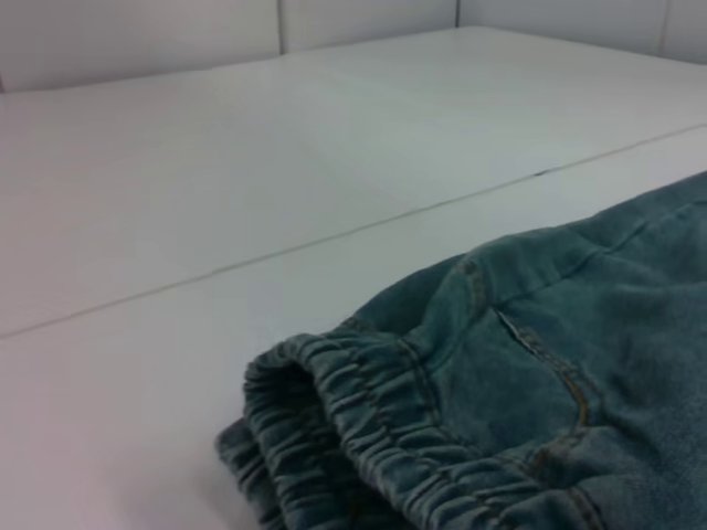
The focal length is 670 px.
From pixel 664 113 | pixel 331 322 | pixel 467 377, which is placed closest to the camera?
pixel 467 377

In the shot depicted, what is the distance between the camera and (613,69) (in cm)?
91.2

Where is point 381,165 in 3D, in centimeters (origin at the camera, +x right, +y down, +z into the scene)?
(3.2, -9.2, 59.6)

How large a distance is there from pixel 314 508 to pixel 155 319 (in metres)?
0.18

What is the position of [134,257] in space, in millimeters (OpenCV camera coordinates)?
(-139, -7, 444)

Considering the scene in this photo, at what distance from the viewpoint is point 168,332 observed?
0.36 meters

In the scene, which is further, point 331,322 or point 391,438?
point 331,322

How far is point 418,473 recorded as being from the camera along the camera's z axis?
23.3 cm

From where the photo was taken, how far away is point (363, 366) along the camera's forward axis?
0.27 meters

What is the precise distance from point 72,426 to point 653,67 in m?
0.88

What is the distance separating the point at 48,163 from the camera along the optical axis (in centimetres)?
62.0

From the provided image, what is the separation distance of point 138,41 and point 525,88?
521 millimetres

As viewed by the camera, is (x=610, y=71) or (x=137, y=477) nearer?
(x=137, y=477)

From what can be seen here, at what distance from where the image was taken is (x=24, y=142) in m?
0.68

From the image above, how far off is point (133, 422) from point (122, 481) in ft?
0.12

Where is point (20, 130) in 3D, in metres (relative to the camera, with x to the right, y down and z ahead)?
(-0.345, -0.146, 0.721)

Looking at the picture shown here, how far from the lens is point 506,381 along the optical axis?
29.5 centimetres

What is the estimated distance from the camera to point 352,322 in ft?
1.02

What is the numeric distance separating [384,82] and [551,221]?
464mm

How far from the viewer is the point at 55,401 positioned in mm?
314

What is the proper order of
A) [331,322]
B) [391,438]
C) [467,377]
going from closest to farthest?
[391,438]
[467,377]
[331,322]

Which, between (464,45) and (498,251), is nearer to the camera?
(498,251)

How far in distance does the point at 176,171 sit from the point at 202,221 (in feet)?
0.38
